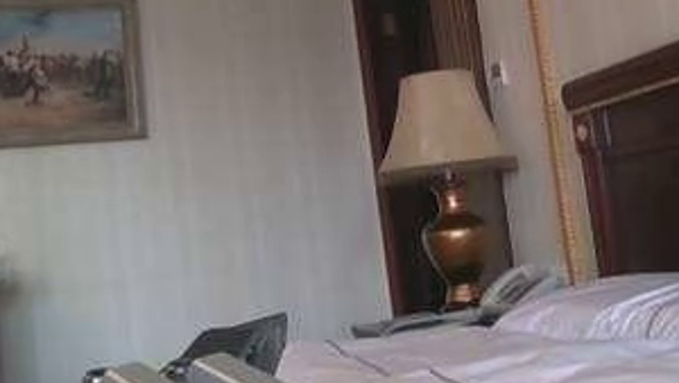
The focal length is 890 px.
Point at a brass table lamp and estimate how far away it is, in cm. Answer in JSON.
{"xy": [444, 139], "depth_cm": 265.3}
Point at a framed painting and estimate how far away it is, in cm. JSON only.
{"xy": [21, 66], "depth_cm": 350.4}
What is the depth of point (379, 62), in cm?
400.6
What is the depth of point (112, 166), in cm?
359.5
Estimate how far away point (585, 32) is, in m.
2.423
